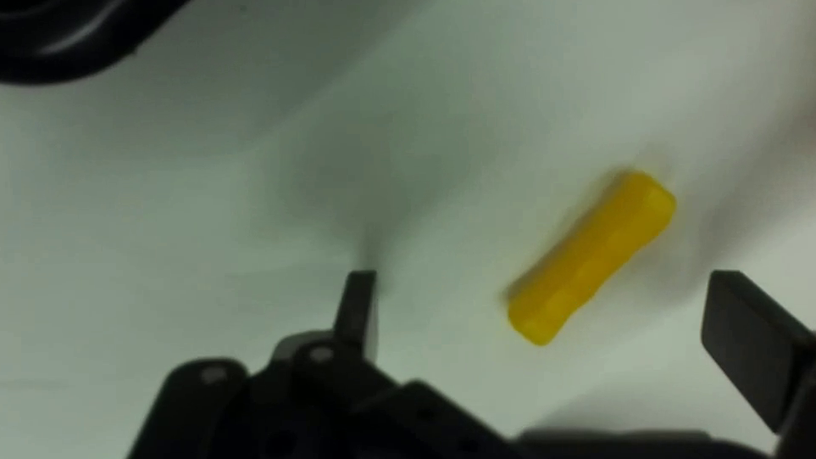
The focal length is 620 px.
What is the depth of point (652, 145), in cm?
16.1
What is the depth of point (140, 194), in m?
0.160
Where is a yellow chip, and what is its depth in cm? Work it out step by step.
Position in the image: (591, 257)
Endpoints: (519, 331), (660, 185)
Span in pixels = √((660 - 519)² + (331 - 185)²) = 203 px
Real span ≈ 5.4 cm
Distance from the camera = focal length × real span / span in pixels = 620 × 5.4 / 203 = 16.5 cm
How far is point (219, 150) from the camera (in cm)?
15.6
